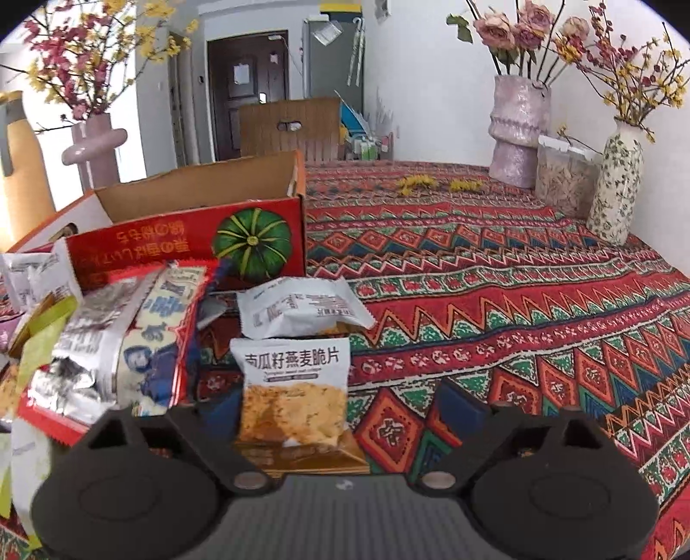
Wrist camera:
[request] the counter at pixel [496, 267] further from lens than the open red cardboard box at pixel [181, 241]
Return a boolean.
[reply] True
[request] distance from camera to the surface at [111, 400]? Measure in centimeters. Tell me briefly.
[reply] In camera coordinates, the surface at [111, 400] has a depth of 10.1 cm.
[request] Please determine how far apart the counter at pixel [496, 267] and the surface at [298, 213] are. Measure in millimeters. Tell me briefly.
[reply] The distance from the counter at pixel [496, 267] to the surface at [298, 213] is 182 mm.
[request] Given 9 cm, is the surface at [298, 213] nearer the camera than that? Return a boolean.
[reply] False
